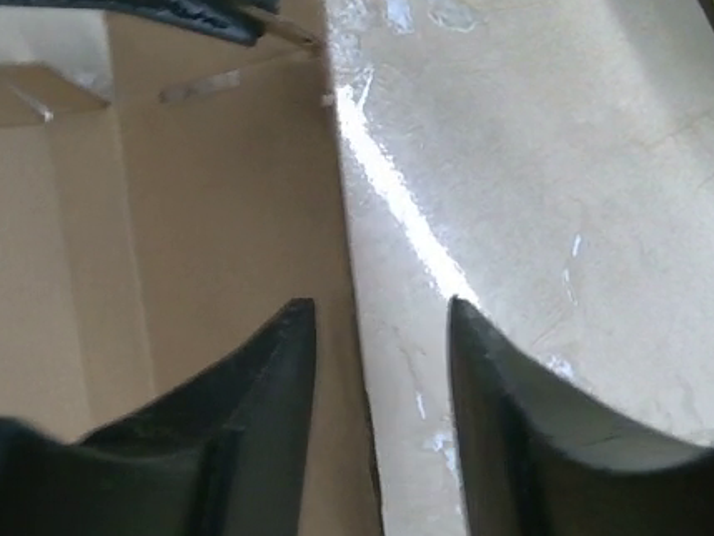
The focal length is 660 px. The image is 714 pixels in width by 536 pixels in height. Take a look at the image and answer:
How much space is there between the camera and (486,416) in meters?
0.090

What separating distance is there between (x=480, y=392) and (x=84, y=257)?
0.213 metres

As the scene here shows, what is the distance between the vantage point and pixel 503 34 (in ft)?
0.879

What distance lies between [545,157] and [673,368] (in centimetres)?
11.8

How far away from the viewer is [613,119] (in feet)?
0.914

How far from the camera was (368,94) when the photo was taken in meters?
0.267

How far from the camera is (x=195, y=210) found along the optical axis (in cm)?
21.2

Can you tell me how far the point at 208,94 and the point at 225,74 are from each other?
12 mm

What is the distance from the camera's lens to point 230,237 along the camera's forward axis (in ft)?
0.653

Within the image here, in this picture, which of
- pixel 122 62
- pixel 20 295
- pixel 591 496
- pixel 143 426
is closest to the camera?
pixel 591 496

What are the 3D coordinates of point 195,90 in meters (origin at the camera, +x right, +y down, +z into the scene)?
(-0.047, -0.052, 0.190)

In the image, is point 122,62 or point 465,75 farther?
point 465,75

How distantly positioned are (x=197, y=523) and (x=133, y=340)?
22.6 cm

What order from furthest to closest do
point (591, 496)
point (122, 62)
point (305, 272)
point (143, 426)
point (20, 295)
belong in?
point (20, 295) > point (122, 62) > point (305, 272) > point (143, 426) > point (591, 496)

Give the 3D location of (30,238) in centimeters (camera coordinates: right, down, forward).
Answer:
(-12.9, -1.2, 26.4)

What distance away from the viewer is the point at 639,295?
0.294 metres

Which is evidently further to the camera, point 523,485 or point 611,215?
point 611,215

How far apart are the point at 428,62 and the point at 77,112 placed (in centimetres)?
14.1

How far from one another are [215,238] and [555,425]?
149 mm

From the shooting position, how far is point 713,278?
0.972 ft

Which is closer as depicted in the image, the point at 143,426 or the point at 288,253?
the point at 143,426

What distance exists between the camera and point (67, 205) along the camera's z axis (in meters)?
0.262

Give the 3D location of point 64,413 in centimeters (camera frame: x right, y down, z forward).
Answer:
(-12.0, 6.0, 27.7)
